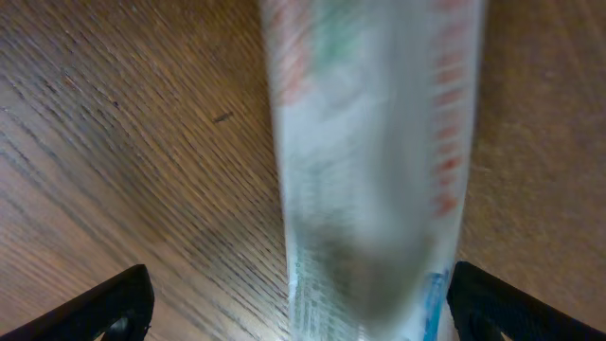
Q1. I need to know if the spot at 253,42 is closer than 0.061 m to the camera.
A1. No.

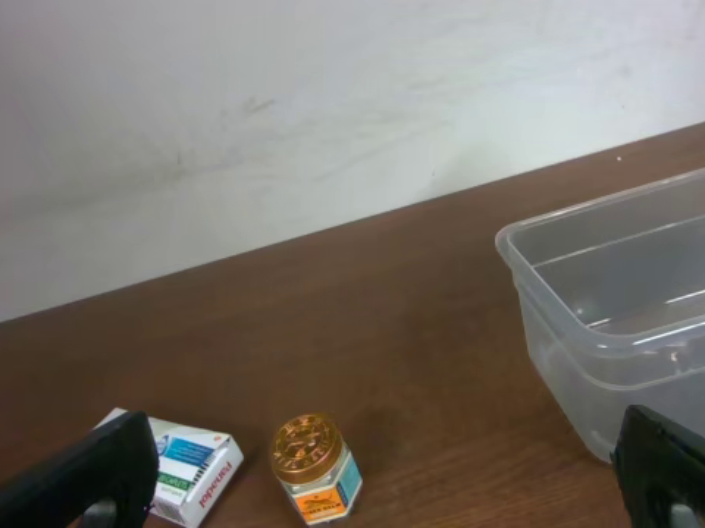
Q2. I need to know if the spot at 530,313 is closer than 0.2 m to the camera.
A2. No.

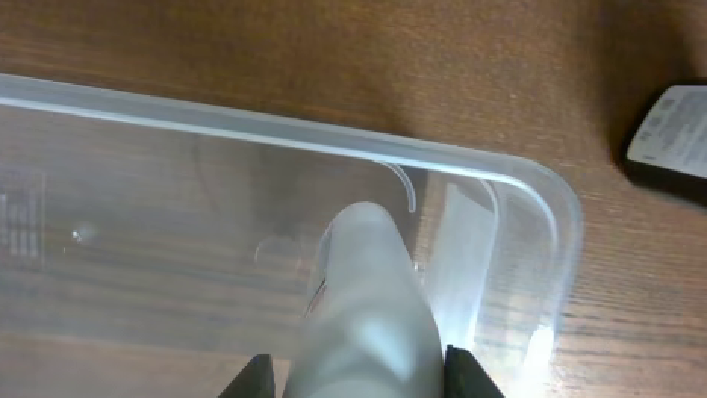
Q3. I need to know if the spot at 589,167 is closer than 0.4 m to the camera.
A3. Yes.

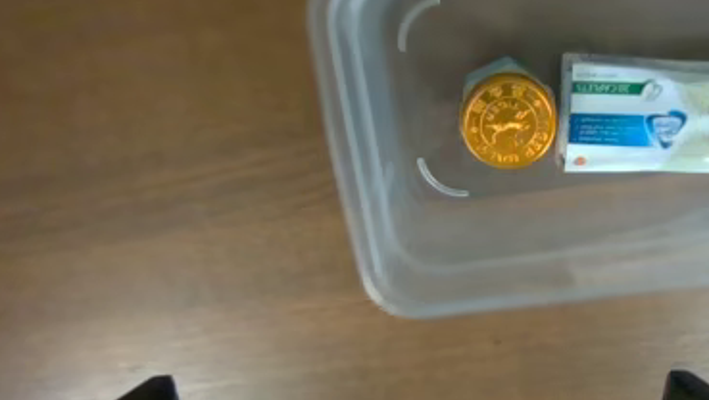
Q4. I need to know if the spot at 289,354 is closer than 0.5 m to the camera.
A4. Yes.

